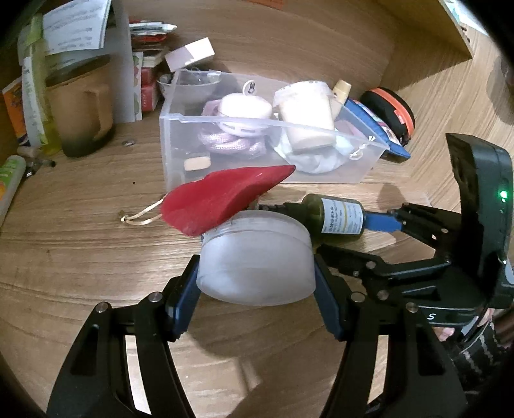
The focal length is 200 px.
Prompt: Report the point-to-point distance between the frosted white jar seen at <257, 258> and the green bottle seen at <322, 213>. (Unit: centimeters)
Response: 8.6

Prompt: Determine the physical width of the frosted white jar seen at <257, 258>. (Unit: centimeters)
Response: 5.7

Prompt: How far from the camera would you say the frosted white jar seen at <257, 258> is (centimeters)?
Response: 8.0

